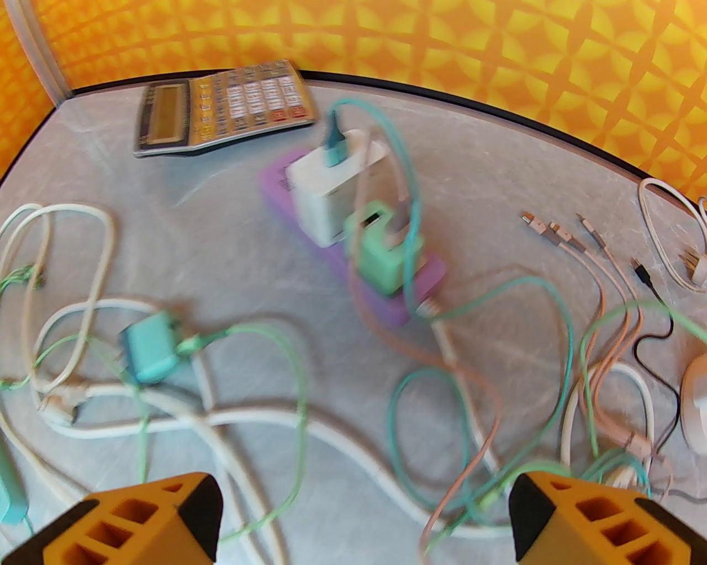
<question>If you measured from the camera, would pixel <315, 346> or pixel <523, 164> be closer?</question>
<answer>pixel <315, 346></answer>
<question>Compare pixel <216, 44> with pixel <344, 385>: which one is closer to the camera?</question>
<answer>pixel <344, 385></answer>
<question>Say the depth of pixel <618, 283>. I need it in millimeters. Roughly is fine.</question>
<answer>271 mm</answer>
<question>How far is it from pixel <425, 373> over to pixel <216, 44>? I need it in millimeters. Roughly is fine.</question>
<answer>448 mm</answer>
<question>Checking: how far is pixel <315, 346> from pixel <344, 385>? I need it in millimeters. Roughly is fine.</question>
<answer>34 mm</answer>
